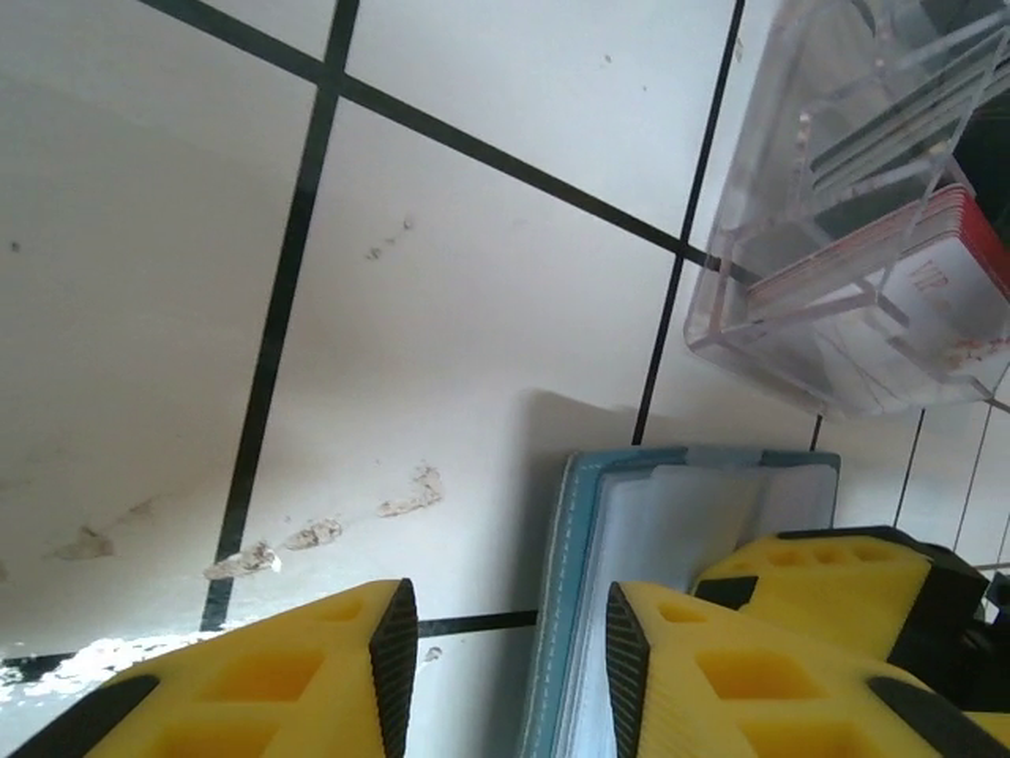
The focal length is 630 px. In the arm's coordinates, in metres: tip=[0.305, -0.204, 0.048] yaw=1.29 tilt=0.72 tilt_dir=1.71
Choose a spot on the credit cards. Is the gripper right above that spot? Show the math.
Credit cards: pixel (923, 261)
Going straight down, the gripper lands at: (383, 524)
Gap right in the image ≈ 0.120 m
Gap up in the image ≈ 0.052 m
Image right, in the arm's axes = (cos(yaw), sin(yaw)) = (cos(1.29), sin(1.29)) = (0.277, 0.961)
Image up, in the arm's axes = (-sin(yaw), cos(yaw)) = (-0.961, 0.277)
Move = gap right × image right + gap up × image up = 0.120 × (0.277, 0.961) + 0.052 × (-0.961, 0.277) = (-0.017, 0.130) m
Goal = tip + move = (0.305, -0.204) + (-0.017, 0.130) = (0.288, -0.074) m
Length of the move = √((-0.017)² + 0.130²) = 0.131 m
Lined up (within 0.02 m)? 0.131 ≥ 0.02, so no
